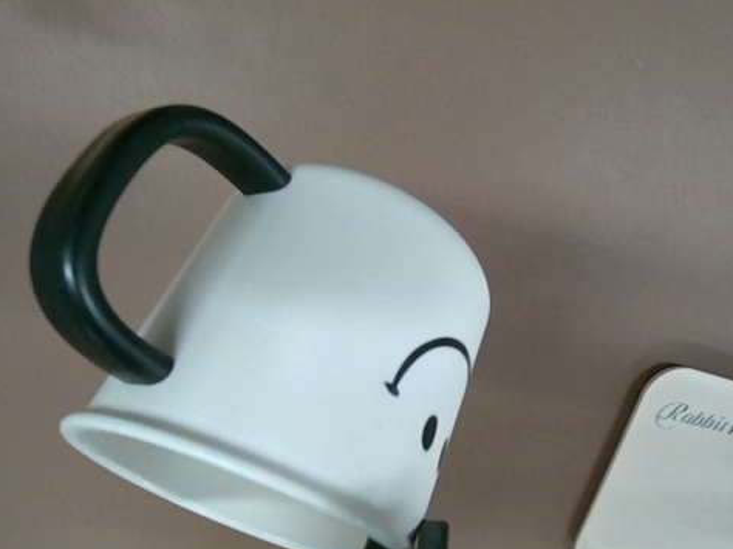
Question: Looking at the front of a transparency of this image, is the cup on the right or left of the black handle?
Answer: right

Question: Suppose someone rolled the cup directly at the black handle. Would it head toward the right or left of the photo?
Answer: left

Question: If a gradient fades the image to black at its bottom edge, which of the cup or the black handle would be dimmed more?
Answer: the cup

